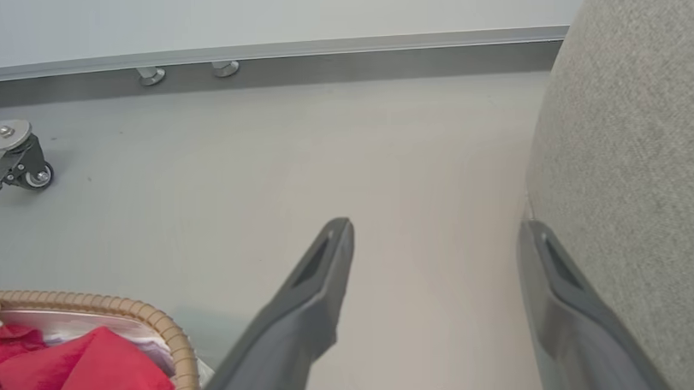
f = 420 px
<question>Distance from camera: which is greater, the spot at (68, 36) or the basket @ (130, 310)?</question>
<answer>the spot at (68, 36)</answer>
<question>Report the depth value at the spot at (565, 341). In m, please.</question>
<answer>roughly 0.073 meters</answer>
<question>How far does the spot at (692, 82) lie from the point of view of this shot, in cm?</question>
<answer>roughly 11.8 centimeters</answer>
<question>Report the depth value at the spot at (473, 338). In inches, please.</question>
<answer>roughly 14.0 inches</answer>
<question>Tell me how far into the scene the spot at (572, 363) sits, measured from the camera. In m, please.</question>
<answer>roughly 0.070 meters</answer>
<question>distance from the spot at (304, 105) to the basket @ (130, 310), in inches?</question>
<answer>roughly 14.6 inches</answer>
